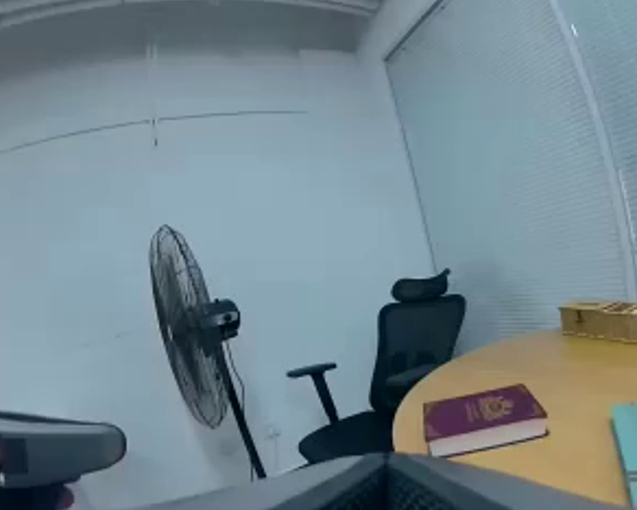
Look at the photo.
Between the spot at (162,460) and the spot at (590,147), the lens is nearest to the spot at (590,147).
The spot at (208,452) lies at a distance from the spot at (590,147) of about 2.11 m.
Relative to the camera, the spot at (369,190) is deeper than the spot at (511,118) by 0.71 m.
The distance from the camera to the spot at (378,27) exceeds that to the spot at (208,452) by 0.31 m.
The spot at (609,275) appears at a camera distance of 0.85 m.
